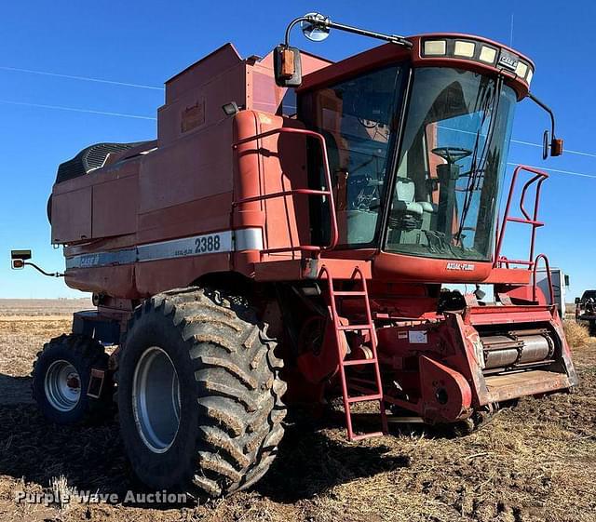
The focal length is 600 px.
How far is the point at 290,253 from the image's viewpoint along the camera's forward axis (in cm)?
496

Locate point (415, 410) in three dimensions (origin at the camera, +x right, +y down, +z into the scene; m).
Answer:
(0.80, 1.02, 4.10)

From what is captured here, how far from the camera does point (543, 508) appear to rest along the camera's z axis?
380 centimetres

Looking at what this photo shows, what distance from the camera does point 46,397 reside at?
23.0 ft

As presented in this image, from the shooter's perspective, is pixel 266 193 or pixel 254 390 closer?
pixel 254 390

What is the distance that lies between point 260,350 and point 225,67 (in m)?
2.86

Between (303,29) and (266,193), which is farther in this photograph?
(266,193)

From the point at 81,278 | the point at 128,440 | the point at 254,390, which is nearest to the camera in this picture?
the point at 254,390

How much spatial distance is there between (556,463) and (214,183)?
357cm

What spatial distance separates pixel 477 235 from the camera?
510 centimetres

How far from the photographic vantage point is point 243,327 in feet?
13.6

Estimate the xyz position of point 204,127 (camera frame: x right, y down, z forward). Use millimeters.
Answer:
(-869, -1236, 5594)

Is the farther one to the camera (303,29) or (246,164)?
(246,164)

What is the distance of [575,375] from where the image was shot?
5.22m

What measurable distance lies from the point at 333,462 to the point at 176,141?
3260 millimetres

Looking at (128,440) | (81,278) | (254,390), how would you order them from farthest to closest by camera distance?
(81,278)
(128,440)
(254,390)

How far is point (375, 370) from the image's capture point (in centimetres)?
422

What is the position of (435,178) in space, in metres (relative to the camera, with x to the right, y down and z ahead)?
(1.10, -0.66, 4.82)

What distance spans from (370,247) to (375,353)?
2.77 feet

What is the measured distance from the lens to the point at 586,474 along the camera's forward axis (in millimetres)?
4461

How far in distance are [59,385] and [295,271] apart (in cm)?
425

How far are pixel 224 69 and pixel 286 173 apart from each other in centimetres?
130

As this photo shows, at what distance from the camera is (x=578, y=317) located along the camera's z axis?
70.7ft
